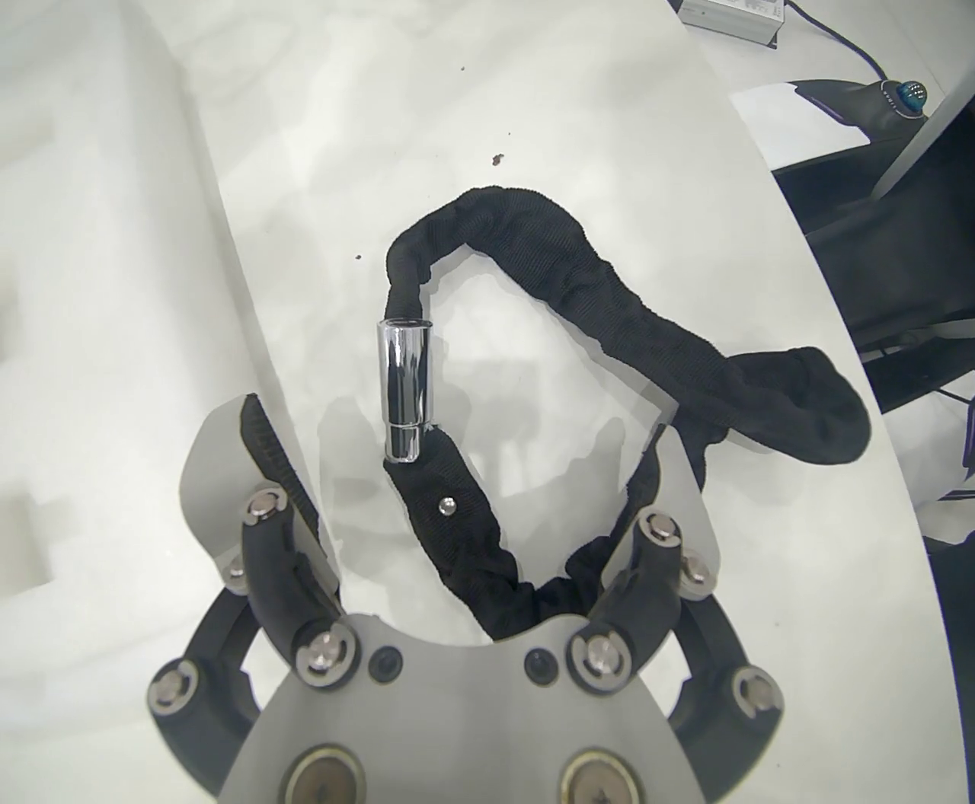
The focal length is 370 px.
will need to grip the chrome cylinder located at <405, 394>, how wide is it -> The physical width of the chrome cylinder located at <405, 394> comes out to 1.7 cm.
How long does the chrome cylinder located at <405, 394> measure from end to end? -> Taking its longest dimension, the chrome cylinder located at <405, 394> measures about 5.0 cm.
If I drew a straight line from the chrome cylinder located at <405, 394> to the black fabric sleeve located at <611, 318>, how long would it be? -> A string stretched from the chrome cylinder located at <405, 394> to the black fabric sleeve located at <611, 318> would measure 8.4 cm.
